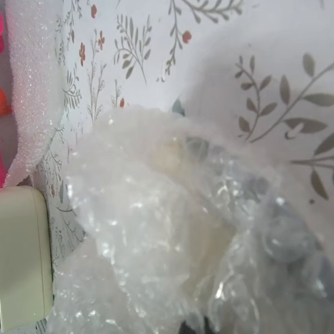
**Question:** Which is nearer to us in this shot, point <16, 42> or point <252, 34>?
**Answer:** point <252, 34>

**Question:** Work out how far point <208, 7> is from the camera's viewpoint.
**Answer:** 11.4 cm

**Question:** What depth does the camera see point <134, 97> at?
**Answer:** 17.5 cm

